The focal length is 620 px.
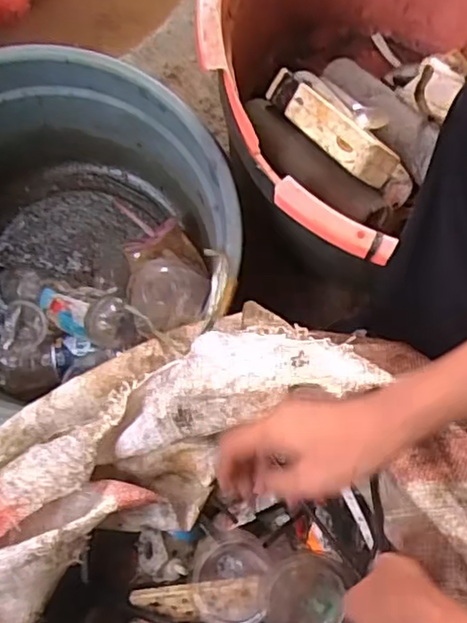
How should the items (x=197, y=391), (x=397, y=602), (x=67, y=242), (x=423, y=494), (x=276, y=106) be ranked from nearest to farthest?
(x=397, y=602) < (x=423, y=494) < (x=197, y=391) < (x=276, y=106) < (x=67, y=242)

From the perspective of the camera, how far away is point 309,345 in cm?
54.7

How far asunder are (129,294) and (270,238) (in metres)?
0.205

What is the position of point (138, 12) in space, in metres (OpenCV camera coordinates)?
(-0.180, -0.576, 1.272)

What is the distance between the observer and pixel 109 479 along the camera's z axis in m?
0.619

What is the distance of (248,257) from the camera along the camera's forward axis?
2.798 feet

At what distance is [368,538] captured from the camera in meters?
0.611

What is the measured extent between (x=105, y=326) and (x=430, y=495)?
17.32 inches

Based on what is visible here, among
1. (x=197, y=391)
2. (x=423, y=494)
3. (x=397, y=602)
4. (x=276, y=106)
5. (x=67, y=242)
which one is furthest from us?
(x=67, y=242)

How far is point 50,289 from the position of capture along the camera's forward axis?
80.3 cm

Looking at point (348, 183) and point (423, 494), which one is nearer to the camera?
point (423, 494)

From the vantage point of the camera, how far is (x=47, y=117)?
0.842 m

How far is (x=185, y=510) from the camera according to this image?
631 mm

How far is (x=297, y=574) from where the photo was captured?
0.580m

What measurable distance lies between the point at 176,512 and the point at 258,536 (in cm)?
9.3

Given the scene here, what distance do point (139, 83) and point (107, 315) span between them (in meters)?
0.274

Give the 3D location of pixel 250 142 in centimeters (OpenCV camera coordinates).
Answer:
(2.0, -18.4, 69.9)

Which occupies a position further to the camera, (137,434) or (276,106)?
(276,106)

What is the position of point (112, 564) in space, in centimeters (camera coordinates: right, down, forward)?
(-14.1, 29.7, 70.9)

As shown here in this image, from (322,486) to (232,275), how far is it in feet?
1.125

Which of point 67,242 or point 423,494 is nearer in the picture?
point 423,494

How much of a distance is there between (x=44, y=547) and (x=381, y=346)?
1.238 feet

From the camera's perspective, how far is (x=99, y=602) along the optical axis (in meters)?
0.676
